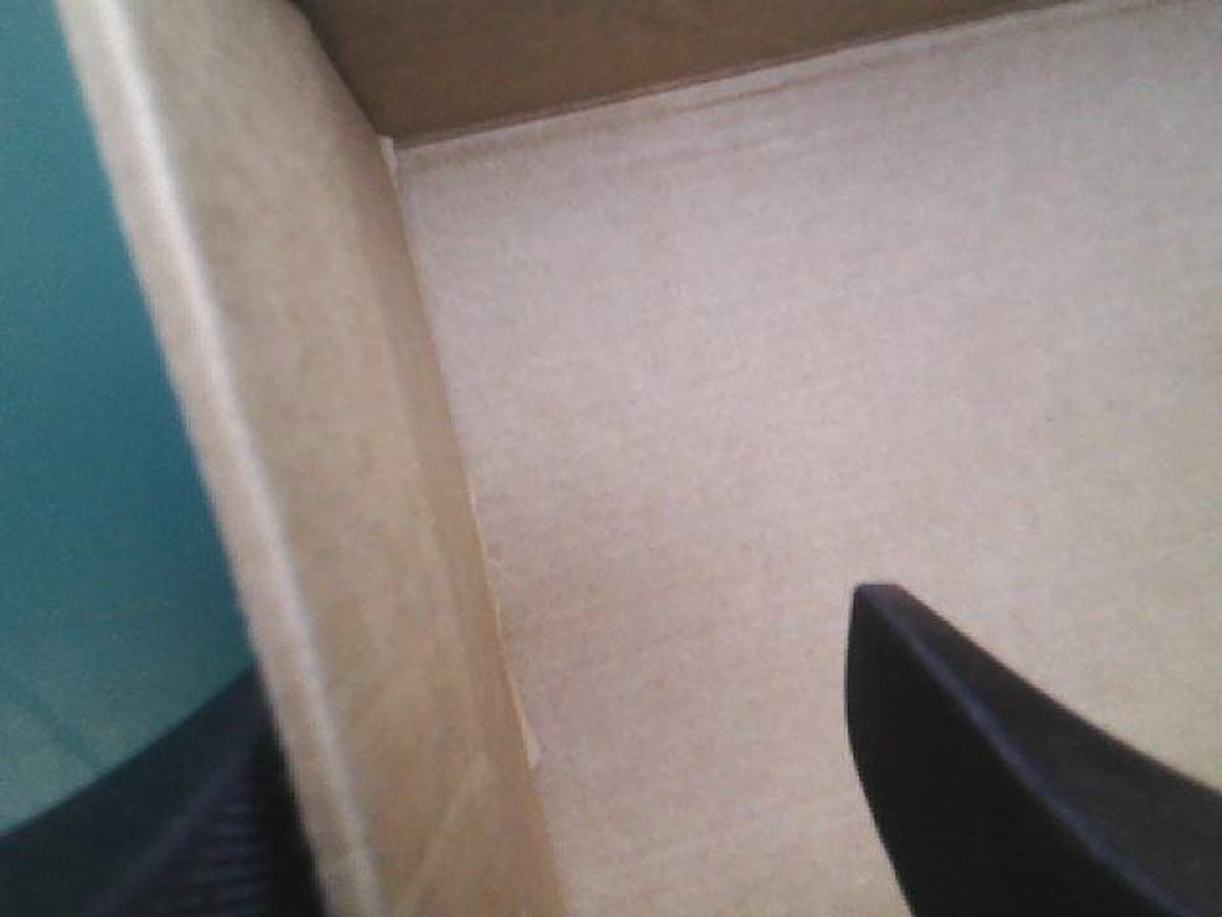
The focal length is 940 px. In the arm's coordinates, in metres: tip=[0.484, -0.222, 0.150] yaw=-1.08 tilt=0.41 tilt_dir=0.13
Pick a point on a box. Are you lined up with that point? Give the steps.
Box: at (707, 316)
Spot straight below the gripper: (557, 571)
Offset right in the image ≈ 0.032 m
Offset up in the image ≈ 0.052 m
Image right, in the arm's axes = (cos(yaw), sin(yaw)) = (cos(-1.08), sin(-1.08)) = (0.471, -0.882)
Image up, in the arm's axes = (-sin(yaw), cos(yaw)) = (0.882, 0.471)
Move = offset right · image right + offset up · image up = 0.032 · (0.471, -0.882) + 0.052 · (0.882, 0.471) = (0.061, -0.004) m
Goal = tip + move = (0.484, -0.222) + (0.061, -0.004) = (0.545, -0.226) m
Distance to move = √(0.061² + (-0.004)²) = 0.061 m
Lined up (within 0.02 m)? 0.061 ≥ 0.02, so no
